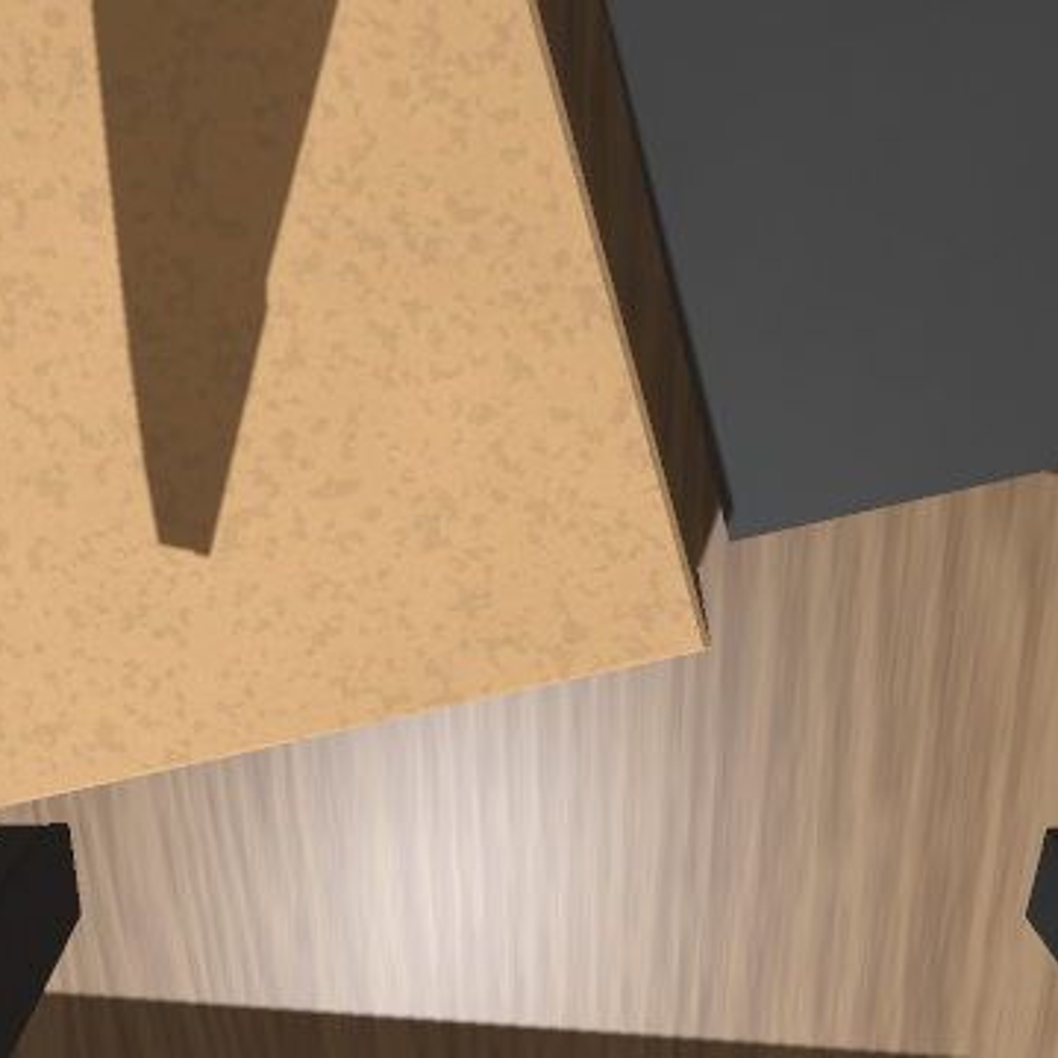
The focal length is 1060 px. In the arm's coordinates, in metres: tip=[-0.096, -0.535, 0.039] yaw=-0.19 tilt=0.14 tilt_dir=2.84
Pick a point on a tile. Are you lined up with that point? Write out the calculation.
Tile: pixel (1027, 227)
Going straight down, the gripper lands at: (582, 653)
Gap right in the picture: about 0.046 m
Gap up in the picture: about 0.060 m
Picture right, in the arm's axes = (cos(yaw), sin(yaw)) = (cos(-0.19), sin(-0.19)) = (0.982, -0.189)
Picture up, in the arm's axes = (-sin(yaw), cos(yaw)) = (0.189, 0.982)
Move = gap right * picture right + gap up * picture up = 0.046 * (0.982, -0.189) + 0.060 * (0.189, 0.982) = (0.057, 0.050) m
New position = tip + move = (-0.096, -0.535) + (0.057, 0.050) = (-0.039, -0.485) m
Length of the move = sqrt(0.057^2 + 0.050^2) = 0.076 m
Lined up (within 0.02 m)? 0.076 >= 0.02, so no
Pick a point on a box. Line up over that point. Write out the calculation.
Box: pixel (89, 386)
Going straight down, the gripper lands at: (582, 653)
Gap right in the picture: about -0.056 m
Gap up in the picture: about 0.040 m
Picture right, in the arm's axes = (cos(yaw), sin(yaw)) = (cos(-0.19), sin(-0.19)) = (0.982, -0.189)
Picture up, in the arm's axes = (-sin(yaw), cos(yaw)) = (0.189, 0.982)
Move = gap right * picture right + gap up * picture up = -0.056 * (0.982, -0.189) + 0.040 * (0.189, 0.982) = (-0.047, 0.050) m
New position = tip + move = (-0.096, -0.535) + (-0.047, 0.050) = (-0.143, -0.485) m
Length of the move = sqrt((-0.047)^2 + 0.050^2) = 0.069 m
Lined up before moving (within 0.02 m)? 0.069 >= 0.02, so no
